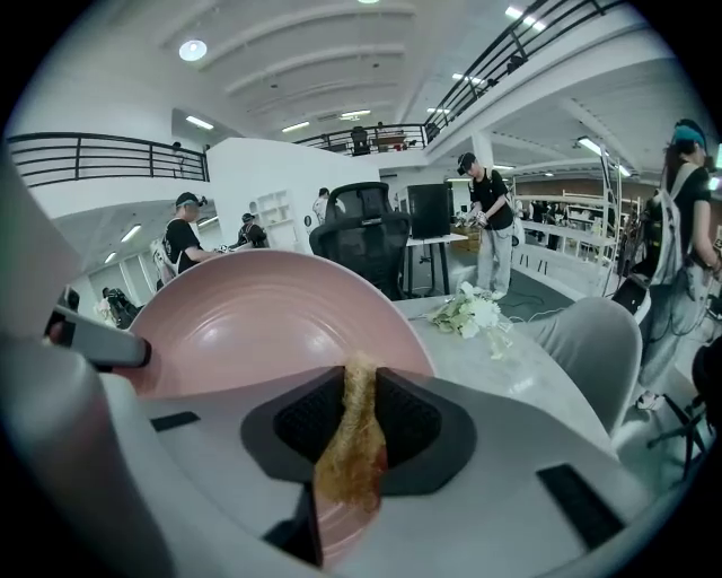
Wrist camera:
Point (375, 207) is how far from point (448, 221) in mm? I get 1028 millimeters.
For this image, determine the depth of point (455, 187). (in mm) About 4597 millimeters.
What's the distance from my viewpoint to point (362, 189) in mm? 645 millimeters.
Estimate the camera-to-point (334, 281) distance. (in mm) 135 millimeters from the camera.
